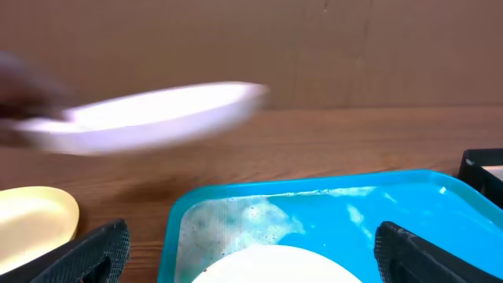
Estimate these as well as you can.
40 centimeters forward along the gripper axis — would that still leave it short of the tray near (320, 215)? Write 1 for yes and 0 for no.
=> 0
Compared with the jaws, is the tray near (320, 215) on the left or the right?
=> right
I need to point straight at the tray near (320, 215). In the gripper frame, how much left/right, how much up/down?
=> 8.5 centimeters right and 15.4 centimeters down
